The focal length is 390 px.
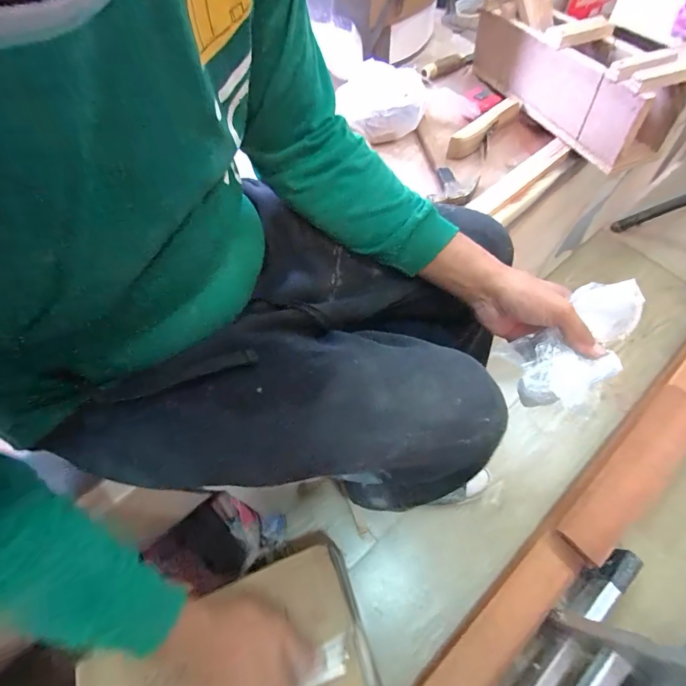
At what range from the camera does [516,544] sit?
0.74 m

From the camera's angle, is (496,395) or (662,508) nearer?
(496,395)

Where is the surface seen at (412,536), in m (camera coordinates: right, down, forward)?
(0.138, 0.380, 0.755)

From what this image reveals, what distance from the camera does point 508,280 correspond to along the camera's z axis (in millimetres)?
414

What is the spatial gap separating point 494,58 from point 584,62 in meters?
0.22

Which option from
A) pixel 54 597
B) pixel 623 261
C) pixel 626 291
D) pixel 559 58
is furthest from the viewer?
pixel 623 261

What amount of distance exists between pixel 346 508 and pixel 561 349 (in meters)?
0.56

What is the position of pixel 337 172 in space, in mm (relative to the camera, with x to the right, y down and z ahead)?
(-6, -181, 415)

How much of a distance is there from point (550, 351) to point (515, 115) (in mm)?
602

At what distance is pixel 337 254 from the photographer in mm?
464

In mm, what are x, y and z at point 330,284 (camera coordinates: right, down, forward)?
(-14, -69, 460)

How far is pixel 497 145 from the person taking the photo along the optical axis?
784 mm

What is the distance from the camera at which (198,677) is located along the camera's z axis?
0.38 meters

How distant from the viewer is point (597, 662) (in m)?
0.51

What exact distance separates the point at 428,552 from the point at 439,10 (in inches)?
49.25

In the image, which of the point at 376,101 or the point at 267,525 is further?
the point at 376,101

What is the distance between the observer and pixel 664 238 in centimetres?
115.3

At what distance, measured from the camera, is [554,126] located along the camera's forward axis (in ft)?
2.31

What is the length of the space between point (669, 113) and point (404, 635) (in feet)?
3.17

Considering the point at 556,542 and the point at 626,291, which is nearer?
the point at 626,291

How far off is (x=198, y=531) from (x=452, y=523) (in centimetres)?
48.9

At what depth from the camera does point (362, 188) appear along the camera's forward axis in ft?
1.37

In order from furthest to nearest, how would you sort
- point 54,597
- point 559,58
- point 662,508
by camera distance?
point 662,508, point 559,58, point 54,597
